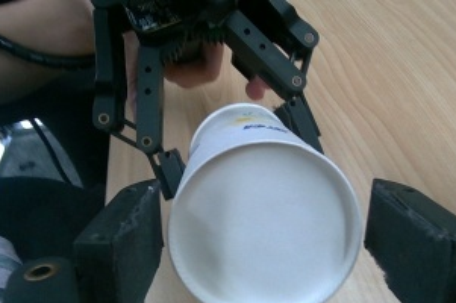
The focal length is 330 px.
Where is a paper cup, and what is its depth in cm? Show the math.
Position in the image: (264, 232)
Edge pixels: (196, 295), (315, 151)
Apparent size = √((315 - 196)² + (295 - 151)²) = 187 px
Real size ≈ 5.5 cm
Depth = focal length · real size / apparent size = 330 · 5.5 / 187 = 9.7 cm
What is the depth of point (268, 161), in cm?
9.4
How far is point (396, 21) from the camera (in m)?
0.360
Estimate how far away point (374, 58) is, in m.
0.325
